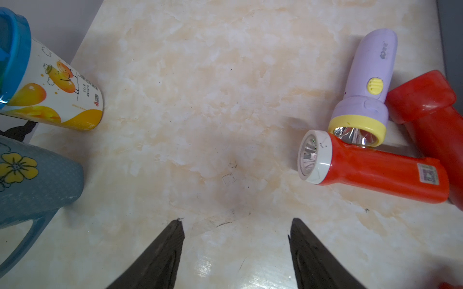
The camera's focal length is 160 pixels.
The blue flowered mug at pixel 41,178 lands on which side, left or right, if the image is flipped side-to-side?
Answer: Right.
Suppose the image is a map with north at the bottom. Is the blue flowered mug at pixel 41,178 north of the red flashlight at pixel 420,101?
Answer: Yes.
On the horizontal interval spanning the centers of the red flashlight at pixel 420,101 and the blue flowered mug at pixel 41,178, which end, right or left, is the red flashlight at pixel 420,101 at?
Answer: Right.
Is the red flashlight at pixel 420,101 closer to the image's left edge than to its right edge?
Answer: No.
